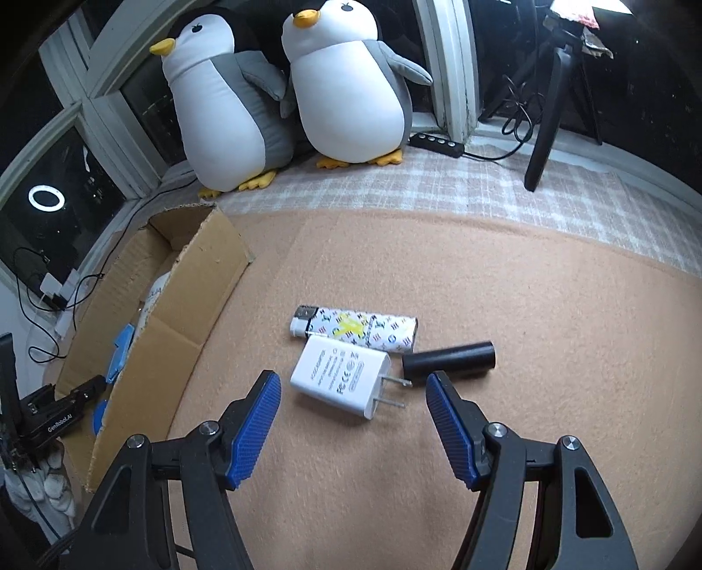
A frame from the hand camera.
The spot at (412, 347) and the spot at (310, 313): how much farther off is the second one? Around 1.1 inches
